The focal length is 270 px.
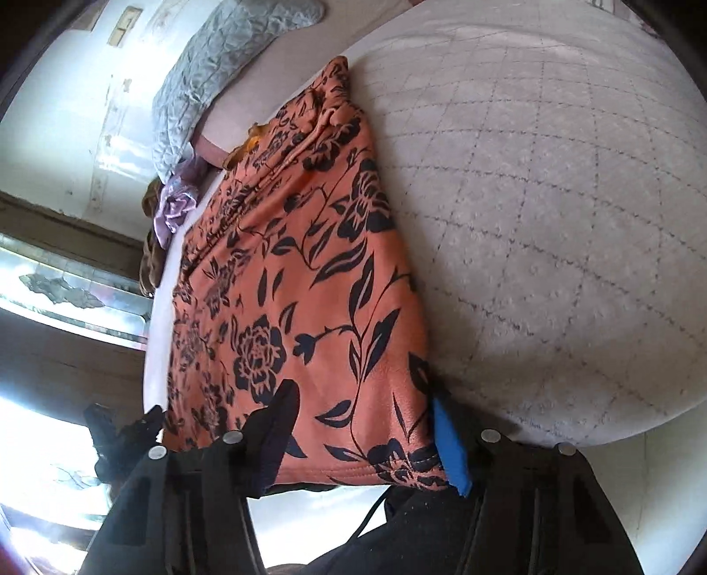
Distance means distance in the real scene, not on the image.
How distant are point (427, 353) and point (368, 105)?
0.265 meters

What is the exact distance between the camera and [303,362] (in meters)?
0.163

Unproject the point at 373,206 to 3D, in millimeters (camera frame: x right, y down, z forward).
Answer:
(10, -63, 164)

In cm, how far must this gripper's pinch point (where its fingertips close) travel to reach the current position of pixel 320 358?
3.5

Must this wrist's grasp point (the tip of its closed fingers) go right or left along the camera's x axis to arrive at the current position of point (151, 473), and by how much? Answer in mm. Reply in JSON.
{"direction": "left", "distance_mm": 59}

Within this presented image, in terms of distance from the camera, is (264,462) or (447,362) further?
(447,362)

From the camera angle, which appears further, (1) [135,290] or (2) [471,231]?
(1) [135,290]

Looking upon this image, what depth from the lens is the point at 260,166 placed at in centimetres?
30.7

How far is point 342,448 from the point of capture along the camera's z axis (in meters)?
0.125

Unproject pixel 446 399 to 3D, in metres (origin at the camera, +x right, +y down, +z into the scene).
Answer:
(0.034, 0.036, 0.098)

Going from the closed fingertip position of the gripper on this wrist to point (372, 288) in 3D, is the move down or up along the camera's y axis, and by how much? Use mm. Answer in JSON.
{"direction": "up", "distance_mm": 46}

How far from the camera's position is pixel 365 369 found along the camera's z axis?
5.01 inches

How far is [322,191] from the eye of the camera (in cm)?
21.7

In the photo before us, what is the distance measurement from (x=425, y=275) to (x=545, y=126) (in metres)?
0.125

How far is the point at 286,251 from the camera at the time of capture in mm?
219

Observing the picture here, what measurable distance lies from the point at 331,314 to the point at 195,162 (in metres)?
0.844

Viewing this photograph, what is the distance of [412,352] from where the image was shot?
117 millimetres

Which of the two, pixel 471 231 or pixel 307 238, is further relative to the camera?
pixel 307 238

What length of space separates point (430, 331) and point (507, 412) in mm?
55

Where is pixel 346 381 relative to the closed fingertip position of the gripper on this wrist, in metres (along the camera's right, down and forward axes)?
(-0.007, 0.001, 0.006)

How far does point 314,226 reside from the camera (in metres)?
0.205

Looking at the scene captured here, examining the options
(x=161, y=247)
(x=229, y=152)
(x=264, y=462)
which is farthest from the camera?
(x=161, y=247)

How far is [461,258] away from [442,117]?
12.5 centimetres

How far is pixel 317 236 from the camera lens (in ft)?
0.650

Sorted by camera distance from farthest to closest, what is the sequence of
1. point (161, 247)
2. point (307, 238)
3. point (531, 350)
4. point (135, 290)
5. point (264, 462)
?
point (135, 290) > point (161, 247) > point (307, 238) > point (531, 350) > point (264, 462)

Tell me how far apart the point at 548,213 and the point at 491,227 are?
0.106ft

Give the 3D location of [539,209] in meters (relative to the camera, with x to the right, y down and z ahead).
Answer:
(0.090, -0.048, 0.107)
